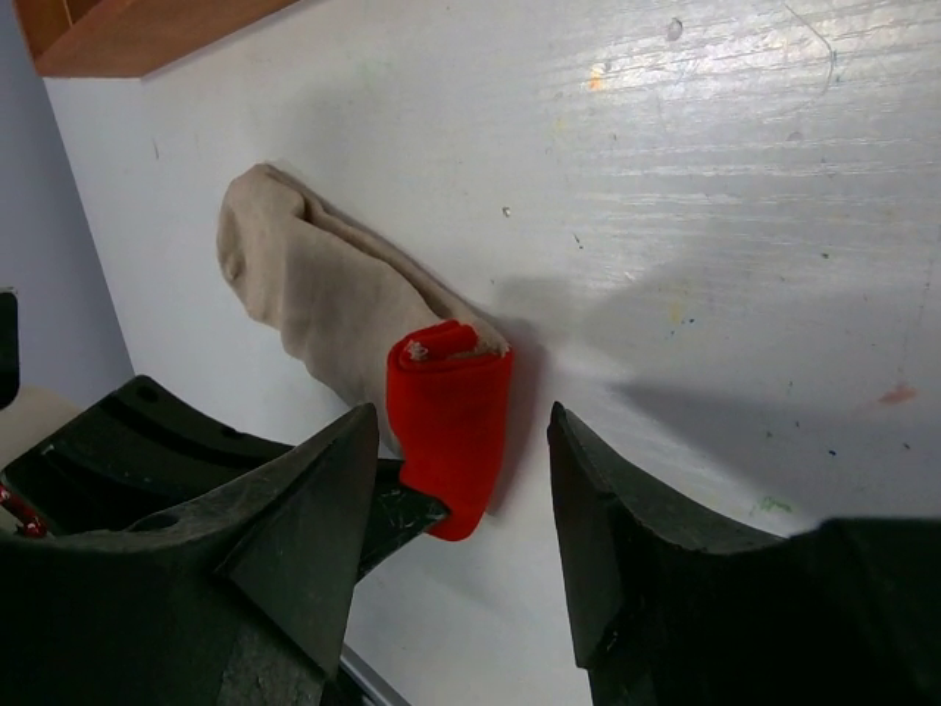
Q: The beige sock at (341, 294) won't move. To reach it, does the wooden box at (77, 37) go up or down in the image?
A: down
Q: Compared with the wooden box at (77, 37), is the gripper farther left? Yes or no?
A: no
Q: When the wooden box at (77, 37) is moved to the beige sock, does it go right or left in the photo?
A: right
